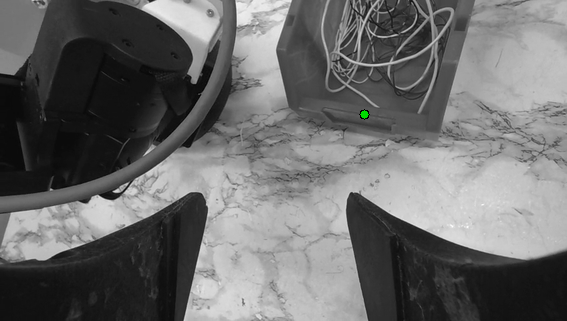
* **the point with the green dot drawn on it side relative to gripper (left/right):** right
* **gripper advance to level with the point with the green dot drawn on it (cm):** 13.5
